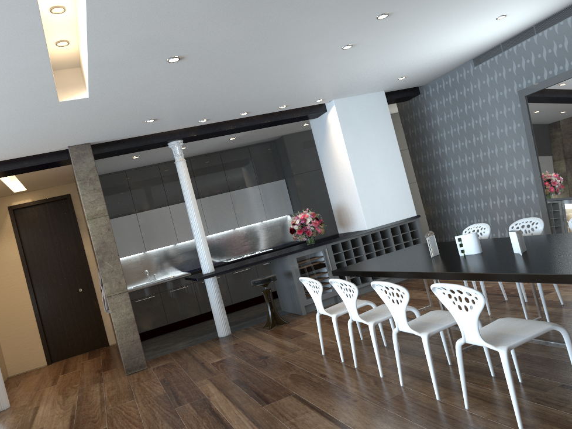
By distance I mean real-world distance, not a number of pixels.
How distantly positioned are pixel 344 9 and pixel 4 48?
261 centimetres

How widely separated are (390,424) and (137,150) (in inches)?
216

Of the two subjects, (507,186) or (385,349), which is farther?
(507,186)

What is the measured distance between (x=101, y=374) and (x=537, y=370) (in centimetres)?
555

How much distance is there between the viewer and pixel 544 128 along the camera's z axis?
672 centimetres

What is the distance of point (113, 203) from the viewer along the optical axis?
9.25 meters

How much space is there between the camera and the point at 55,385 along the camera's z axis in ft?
23.2

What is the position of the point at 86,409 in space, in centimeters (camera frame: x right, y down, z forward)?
(-210, 205, 544)

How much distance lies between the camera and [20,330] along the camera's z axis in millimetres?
8760

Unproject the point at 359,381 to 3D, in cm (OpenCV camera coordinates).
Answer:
(59, 135, 419)

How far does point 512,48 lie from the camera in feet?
22.8

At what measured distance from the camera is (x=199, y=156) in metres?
9.88

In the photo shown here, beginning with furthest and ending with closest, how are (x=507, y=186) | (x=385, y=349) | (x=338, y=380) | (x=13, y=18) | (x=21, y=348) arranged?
(x=21, y=348) → (x=507, y=186) → (x=385, y=349) → (x=338, y=380) → (x=13, y=18)

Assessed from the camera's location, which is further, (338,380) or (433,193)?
(433,193)

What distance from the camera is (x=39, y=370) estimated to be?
337 inches

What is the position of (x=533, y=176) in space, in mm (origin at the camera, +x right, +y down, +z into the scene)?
(3388, -522, 7138)

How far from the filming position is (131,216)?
9344 mm

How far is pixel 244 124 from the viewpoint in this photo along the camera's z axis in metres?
7.72

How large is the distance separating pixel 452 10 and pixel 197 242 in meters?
4.44

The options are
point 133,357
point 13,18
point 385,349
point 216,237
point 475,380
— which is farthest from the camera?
point 216,237

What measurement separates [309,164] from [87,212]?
4.80m

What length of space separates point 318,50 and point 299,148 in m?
4.88

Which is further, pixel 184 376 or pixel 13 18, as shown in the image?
pixel 184 376
